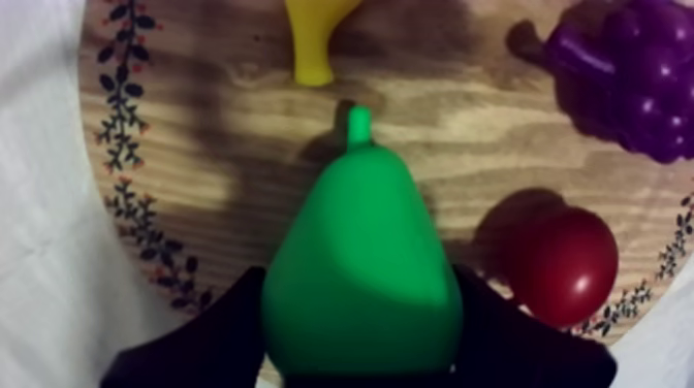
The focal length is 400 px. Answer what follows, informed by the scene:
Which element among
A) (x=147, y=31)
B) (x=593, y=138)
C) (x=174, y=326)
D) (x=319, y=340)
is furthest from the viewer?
(x=174, y=326)

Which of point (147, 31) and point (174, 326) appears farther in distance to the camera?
point (174, 326)

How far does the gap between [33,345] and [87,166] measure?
0.462ft

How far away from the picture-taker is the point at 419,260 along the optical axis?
0.11 metres

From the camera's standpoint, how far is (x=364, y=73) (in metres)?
0.14

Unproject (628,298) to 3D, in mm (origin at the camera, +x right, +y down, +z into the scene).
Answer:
(156, 56, 176)

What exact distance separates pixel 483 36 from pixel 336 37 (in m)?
0.06

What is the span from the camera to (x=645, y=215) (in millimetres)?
163

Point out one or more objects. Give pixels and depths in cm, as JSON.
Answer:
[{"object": "green pear", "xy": [356, 258], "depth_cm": 10.7}]

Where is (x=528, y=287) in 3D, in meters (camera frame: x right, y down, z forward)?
(0.068, 0.034, 0.136)

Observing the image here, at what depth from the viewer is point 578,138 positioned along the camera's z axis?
15.4cm

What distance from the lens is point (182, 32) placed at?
129 mm

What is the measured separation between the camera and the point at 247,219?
0.511 feet

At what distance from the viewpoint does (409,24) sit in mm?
137

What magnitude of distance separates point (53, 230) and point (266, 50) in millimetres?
138

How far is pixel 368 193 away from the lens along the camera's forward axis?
119 millimetres

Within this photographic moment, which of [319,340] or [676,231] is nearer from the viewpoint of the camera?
[319,340]

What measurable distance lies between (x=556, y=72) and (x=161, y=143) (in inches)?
6.34
